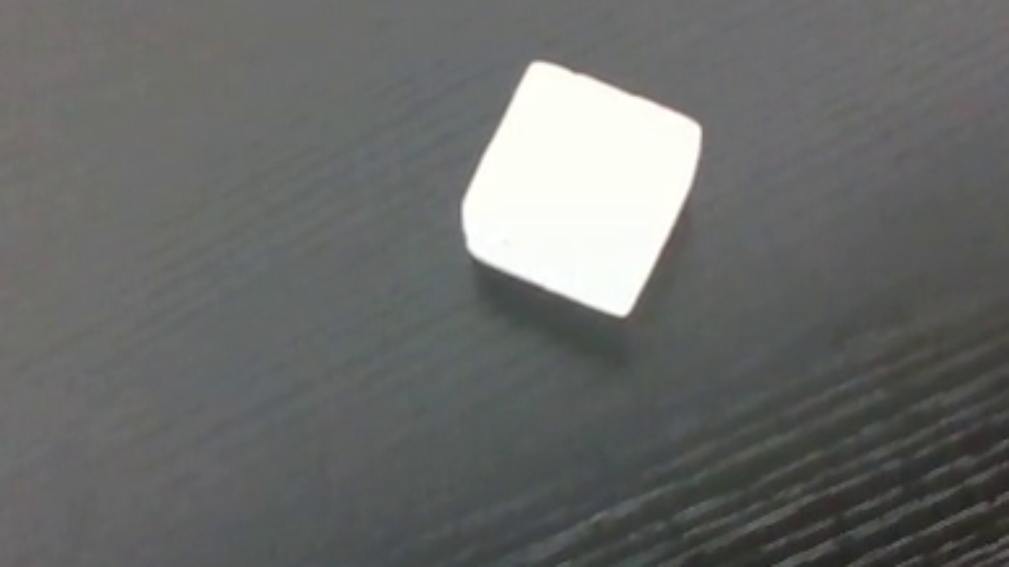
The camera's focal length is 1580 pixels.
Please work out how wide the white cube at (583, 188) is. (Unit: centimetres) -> 3.9 centimetres
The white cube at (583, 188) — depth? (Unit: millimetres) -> 310 millimetres
